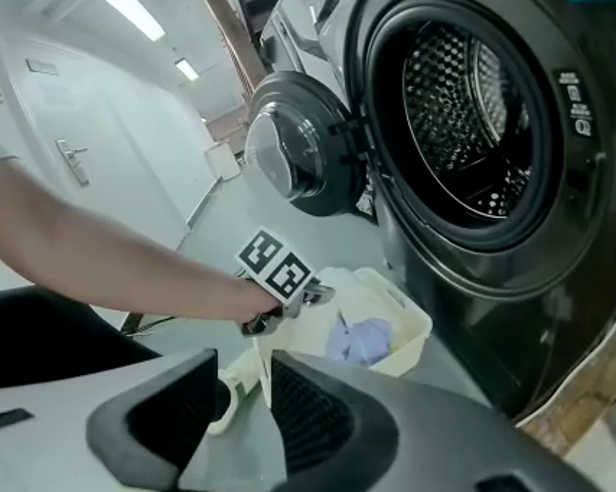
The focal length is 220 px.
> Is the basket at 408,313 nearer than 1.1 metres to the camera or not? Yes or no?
yes
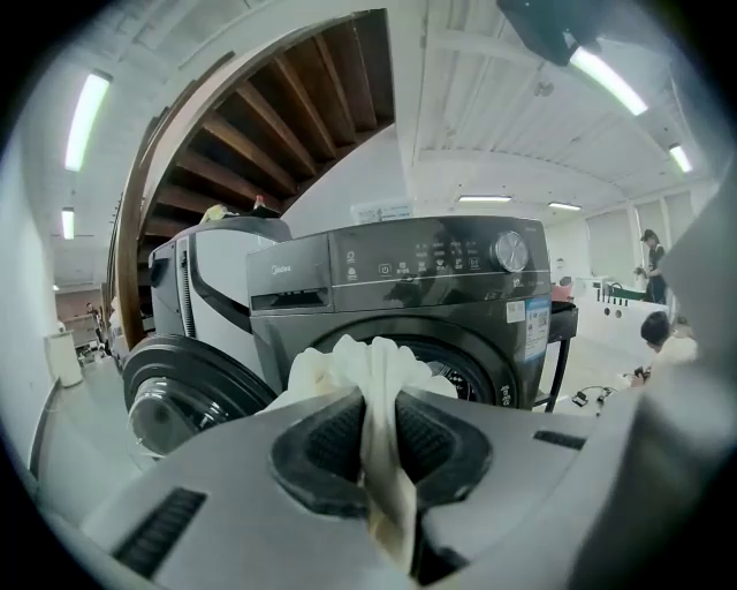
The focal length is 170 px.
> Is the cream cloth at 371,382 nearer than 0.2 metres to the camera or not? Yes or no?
yes
